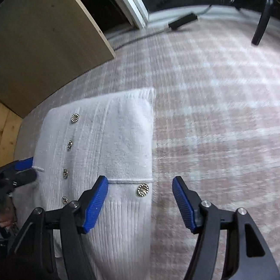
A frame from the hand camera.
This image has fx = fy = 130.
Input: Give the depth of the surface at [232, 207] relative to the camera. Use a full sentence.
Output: The surface at [232, 207] sits 10.8 cm from the camera.
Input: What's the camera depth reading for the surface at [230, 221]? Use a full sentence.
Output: The picture puts the surface at [230, 221] at a depth of 5.6 cm.
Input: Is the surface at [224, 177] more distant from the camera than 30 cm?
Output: No
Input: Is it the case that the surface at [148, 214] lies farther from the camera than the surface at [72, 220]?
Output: Yes
